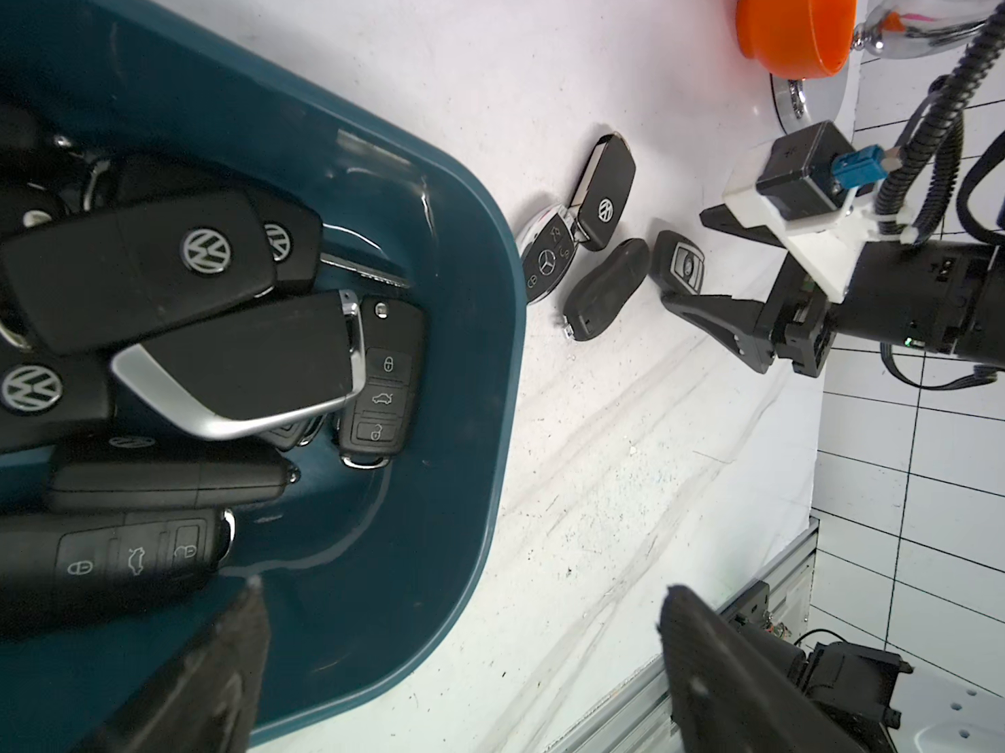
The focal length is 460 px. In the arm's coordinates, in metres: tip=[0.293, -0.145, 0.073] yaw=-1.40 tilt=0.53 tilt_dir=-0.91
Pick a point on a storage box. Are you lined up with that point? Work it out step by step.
Storage box: pixel (458, 397)
Going straight down, the gripper lands at: (325, 410)
Gap right in the picture ≈ 0.052 m
Gap up in the picture ≈ 0.006 m
Picture right, in the arm's axes = (cos(yaw), sin(yaw)) = (cos(-1.40), sin(-1.40)) = (0.170, -0.985)
Picture up, in the arm's axes = (-sin(yaw), cos(yaw)) = (0.985, 0.170)
Move = gap right * picture right + gap up * picture up = 0.052 * (0.170, -0.985) + 0.006 * (0.985, 0.170) = (0.015, -0.050) m
Target = tip + move = (0.293, -0.145) + (0.015, -0.050) = (0.308, -0.195) m
Length of the move = sqrt(0.015^2 + (-0.050)^2) = 0.052 m
Lined up (within 0.02 m)? 0.052 >= 0.02, so no
